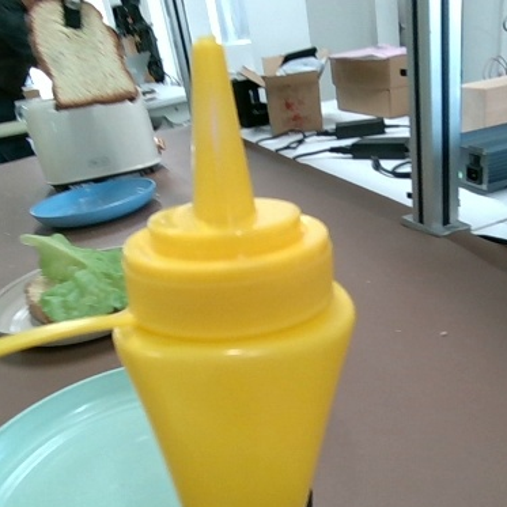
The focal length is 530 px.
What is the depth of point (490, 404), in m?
0.34
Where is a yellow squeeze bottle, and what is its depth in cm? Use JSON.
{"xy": [231, 347], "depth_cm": 8.1}
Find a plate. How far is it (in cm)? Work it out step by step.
Location: (72, 210)
Edges: (36, 218), (154, 188)
Size in pixels = √((154 - 36)² + (218 - 188)²) = 122 px
Real size ≈ 18.4 cm
Depth = focal length · real size / size in pixels = 530 · 18.4 / 122 = 79.9 cm
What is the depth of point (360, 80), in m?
1.34
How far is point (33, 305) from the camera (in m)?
0.52
